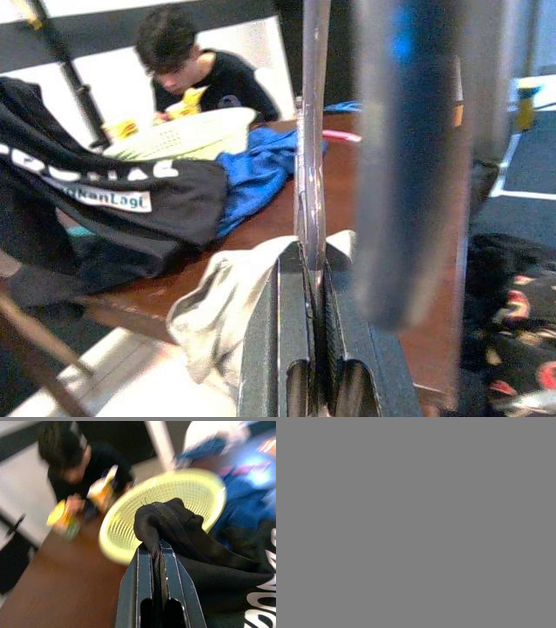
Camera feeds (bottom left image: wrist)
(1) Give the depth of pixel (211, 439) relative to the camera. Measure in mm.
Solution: Roughly 838 mm.
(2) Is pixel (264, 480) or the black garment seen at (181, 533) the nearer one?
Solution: I'd say the black garment seen at (181, 533).
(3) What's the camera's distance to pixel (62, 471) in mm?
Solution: Somewhere near 730 mm.
